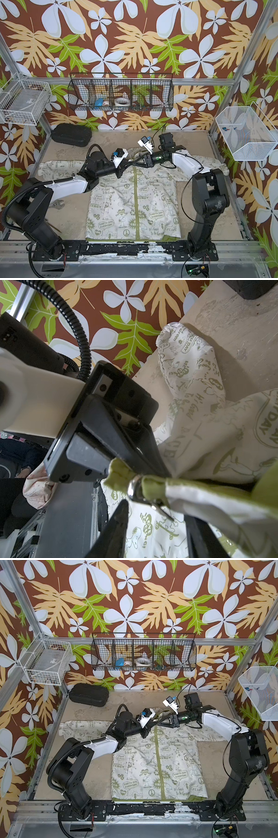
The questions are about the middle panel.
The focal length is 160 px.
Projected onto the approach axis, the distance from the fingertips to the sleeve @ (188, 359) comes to 14.6 inches.
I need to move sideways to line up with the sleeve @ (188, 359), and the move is 3.4 inches right.
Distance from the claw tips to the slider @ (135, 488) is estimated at 1.1 inches.
